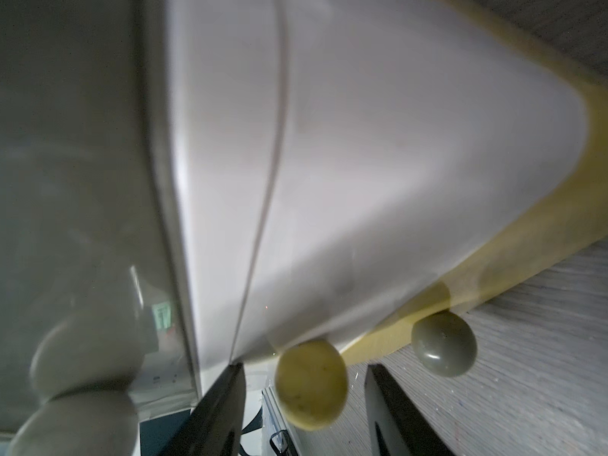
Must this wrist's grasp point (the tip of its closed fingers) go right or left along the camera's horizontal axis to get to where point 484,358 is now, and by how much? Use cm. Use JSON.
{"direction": "right", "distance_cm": 9.7}

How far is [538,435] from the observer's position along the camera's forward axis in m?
0.116

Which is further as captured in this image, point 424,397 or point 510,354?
point 424,397

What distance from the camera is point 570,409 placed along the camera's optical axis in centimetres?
10.5

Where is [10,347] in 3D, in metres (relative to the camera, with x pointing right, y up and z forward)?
(-0.062, -0.023, 0.055)

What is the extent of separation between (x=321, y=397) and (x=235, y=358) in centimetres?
3.5

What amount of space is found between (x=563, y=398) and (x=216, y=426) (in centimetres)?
14.3

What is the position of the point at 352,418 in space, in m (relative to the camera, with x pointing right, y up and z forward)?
(0.052, -0.192, 0.273)

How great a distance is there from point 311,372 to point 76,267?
76mm

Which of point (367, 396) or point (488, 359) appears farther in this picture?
point (488, 359)

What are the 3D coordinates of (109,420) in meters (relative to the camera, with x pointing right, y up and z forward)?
(-0.054, -0.050, 0.072)

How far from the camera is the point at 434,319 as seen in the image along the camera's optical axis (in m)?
0.123

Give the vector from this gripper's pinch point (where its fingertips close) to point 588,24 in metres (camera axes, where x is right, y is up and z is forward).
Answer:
(0.108, 0.125, 0.002)

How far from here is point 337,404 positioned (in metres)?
0.091

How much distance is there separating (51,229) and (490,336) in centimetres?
17.8

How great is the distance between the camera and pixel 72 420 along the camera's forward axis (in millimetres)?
68

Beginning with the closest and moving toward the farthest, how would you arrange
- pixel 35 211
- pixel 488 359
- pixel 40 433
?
pixel 35 211 → pixel 40 433 → pixel 488 359

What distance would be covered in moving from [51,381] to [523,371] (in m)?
0.183

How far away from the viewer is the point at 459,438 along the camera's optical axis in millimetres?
154

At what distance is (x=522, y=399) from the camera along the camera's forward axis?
122mm

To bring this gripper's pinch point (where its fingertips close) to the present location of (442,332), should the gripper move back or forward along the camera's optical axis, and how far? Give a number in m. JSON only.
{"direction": "forward", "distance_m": 0.023}

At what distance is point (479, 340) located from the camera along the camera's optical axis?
0.461 ft

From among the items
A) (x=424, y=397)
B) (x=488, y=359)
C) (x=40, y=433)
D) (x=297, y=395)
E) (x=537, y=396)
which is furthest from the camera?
(x=424, y=397)

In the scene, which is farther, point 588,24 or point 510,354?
point 510,354

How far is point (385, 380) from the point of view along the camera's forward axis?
0.272ft

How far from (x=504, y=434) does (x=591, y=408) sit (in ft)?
0.152

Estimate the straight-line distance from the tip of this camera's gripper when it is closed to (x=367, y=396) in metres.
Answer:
0.026
